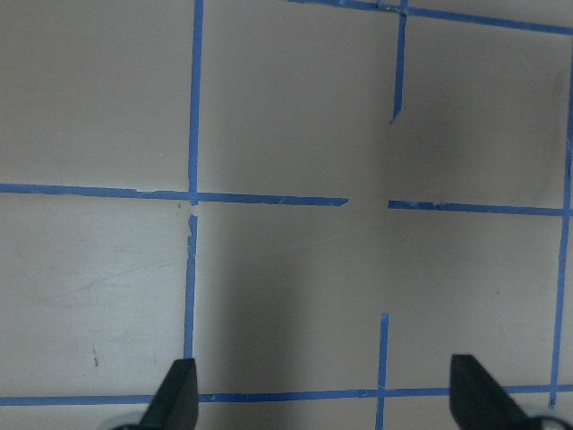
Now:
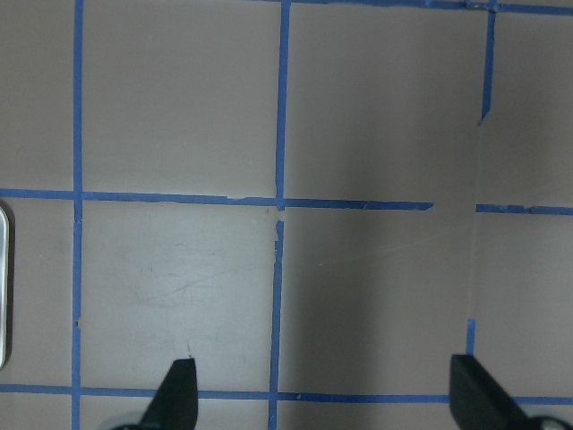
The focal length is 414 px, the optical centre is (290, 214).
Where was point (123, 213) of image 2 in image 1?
[20, 207]
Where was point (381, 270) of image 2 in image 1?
[297, 266]
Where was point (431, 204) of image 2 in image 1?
[346, 200]
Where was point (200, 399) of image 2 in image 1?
[107, 405]
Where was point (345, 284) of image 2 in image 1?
[260, 280]
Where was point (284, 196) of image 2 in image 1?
[197, 190]
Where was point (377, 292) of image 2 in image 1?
[293, 288]
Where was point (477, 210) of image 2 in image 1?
[390, 206]
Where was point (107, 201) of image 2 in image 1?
[2, 193]
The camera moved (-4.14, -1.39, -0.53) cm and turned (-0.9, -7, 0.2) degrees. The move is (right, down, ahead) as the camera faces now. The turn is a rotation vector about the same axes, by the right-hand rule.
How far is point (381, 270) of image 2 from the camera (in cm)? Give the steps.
Match in image 1: (297, 266)
Lens distortion: small
With the camera's turn undone = (297, 266) rotated by (0.9, 7, -0.2) degrees = (348, 260)
Shift in x = 348 - 381 = -33 px
Pixels from centre = 348 - 290 = 58 px
Depth = (focal length · move right - pixels from centre · move ahead) / shift = (414 · (-4.14) - 58 · (-0.53)) / (-33) = (-1713.96 - (-30.74)) / (-33) = -1683.22 / (-33) = 51.0 cm
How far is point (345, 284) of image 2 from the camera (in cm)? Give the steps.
Match in image 1: (260, 280)
Lens distortion: small
With the camera's turn undone = (260, 280) rotated by (0.9, 7, -0.2) degrees = (311, 273)
Shift in x = 311 - 345 = -34 px
Pixels from centre = 311 - 290 = 21 px
Depth = (focal length · move right - pixels from centre · move ahead) / shift = (414 · (-4.14) - 21 · (-0.53)) / (-34) = (-1713.96 - (-11.13)) / (-34) = -1702.83 / (-34) = 50.1 cm
